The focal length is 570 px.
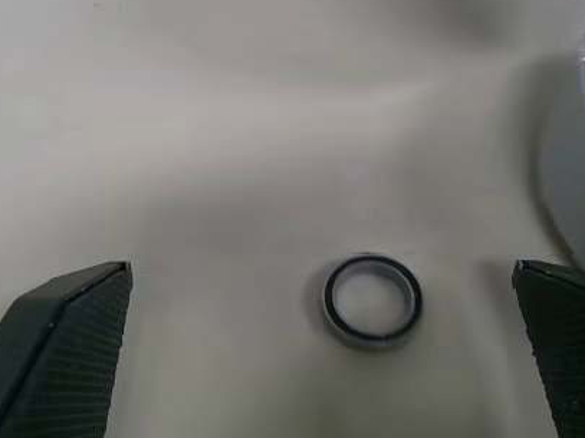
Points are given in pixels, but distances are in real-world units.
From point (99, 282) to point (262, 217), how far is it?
0.147 feet

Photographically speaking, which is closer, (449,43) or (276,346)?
(276,346)

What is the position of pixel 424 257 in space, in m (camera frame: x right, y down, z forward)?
(0.027, 0.008, 0.118)

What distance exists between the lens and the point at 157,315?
110 millimetres

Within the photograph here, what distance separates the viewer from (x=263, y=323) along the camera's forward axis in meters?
0.110

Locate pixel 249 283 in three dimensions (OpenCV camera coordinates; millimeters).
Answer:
(-9, 13, 115)

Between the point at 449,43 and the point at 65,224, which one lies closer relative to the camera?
the point at 65,224

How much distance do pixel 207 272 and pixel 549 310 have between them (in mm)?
63

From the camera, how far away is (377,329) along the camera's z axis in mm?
109

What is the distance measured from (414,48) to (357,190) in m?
0.049

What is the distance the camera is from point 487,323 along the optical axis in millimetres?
110

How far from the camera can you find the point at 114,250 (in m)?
0.119

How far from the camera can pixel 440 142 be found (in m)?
0.135

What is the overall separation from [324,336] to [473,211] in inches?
1.73

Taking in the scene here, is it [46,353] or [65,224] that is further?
[65,224]

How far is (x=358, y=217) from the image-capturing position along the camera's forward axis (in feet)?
0.405

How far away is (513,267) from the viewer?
0.346ft

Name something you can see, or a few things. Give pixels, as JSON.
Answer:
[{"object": "small ring", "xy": [374, 300]}]
